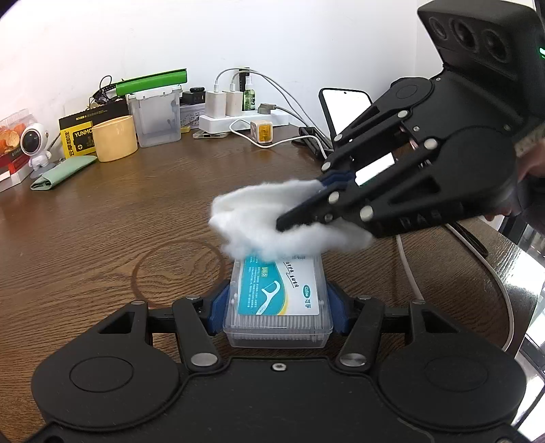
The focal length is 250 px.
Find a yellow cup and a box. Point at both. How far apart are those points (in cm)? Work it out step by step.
Yellow cup: pixel (114, 137), depth ~ 38.5 cm
Box: pixel (279, 303), depth ~ 11.7 cm
Difference across the image ~ 37.3 cm
Depth difference = 38.5 - 11.7 = 26.8 cm
Total distance = sqrt(difference across the image**2 + depth difference**2) = sqrt(37.3**2 + 26.8**2) = 45.9 cm
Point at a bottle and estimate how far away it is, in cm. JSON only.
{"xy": [248, 100], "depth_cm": 60.9}
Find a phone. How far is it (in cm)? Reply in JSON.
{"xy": [343, 106], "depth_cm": 28.0}
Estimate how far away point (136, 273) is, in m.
0.173
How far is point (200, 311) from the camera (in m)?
0.096
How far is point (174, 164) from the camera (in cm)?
36.7
